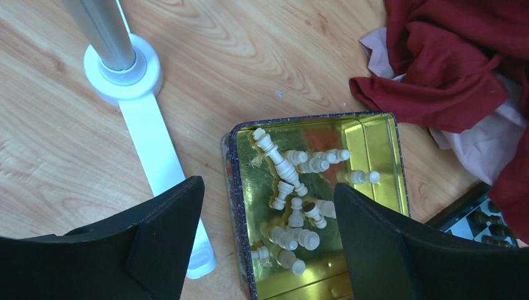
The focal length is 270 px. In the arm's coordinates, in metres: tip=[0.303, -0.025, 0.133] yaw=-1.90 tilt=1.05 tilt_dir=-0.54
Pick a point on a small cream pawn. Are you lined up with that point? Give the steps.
Small cream pawn: at (287, 259)
Going straight down, the gripper lands at: (237, 186)
Offset right in the picture ≈ 0.059 m
Offset up in the picture ≈ -0.070 m
Picture right, in the arm's axes = (cos(yaw), sin(yaw)) = (cos(-1.90), sin(-1.90)) = (-0.323, -0.946)
Picture up, in the arm's axes = (-sin(yaw), cos(yaw)) = (0.946, -0.323)
Move = offset right × picture right + offset up × picture up = 0.059 × (-0.323, -0.946) + (-0.070) × (0.946, -0.323) = (-0.085, -0.033) m
Target = tip + move = (0.303, -0.025) + (-0.085, -0.033) = (0.218, -0.058) m
Distance to move = √((-0.085)² + (-0.033)²) = 0.091 m
Lined up (within 0.02 m)? 0.091 ≥ 0.02, so no
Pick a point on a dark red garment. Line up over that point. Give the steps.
Dark red garment: at (456, 40)
Going straight down, the gripper lands at: (237, 186)
Offset right in the picture ≈ 0.213 m
Offset up in the picture ≈ 0.151 m
Picture right, in the arm's axes = (cos(yaw), sin(yaw)) = (cos(-1.90), sin(-1.90)) = (-0.323, -0.946)
Picture up, in the arm's axes = (-sin(yaw), cos(yaw)) = (0.946, -0.323)
Move = offset right × picture right + offset up × picture up = 0.213 × (-0.323, -0.946) + 0.151 × (0.946, -0.323) = (0.074, -0.250) m
Target = tip + move = (0.303, -0.025) + (0.074, -0.250) = (0.377, -0.275) m
Distance to move = √(0.074² + (-0.250)²) = 0.261 m
Lined up before the move (within 0.02 m)? 0.261 ≥ 0.02, so no
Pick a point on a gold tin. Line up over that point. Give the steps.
Gold tin: at (362, 132)
Going straight down, the gripper lands at: (237, 186)
Offset right in the picture ≈ 0.157 m
Offset up in the picture ≈ 0.065 m
Picture right, in the arm's axes = (cos(yaw), sin(yaw)) = (cos(-1.90), sin(-1.90)) = (-0.323, -0.946)
Picture up, in the arm's axes = (-sin(yaw), cos(yaw)) = (0.946, -0.323)
Move = offset right × picture right + offset up × picture up = 0.157 × (-0.323, -0.946) + 0.065 × (0.946, -0.323) = (0.011, -0.170) m
Target = tip + move = (0.303, -0.025) + (0.011, -0.170) = (0.314, -0.195) m
Distance to move = √(0.011² + (-0.170)²) = 0.170 m
Lined up before the move (within 0.02 m)? 0.170 ≥ 0.02, so no
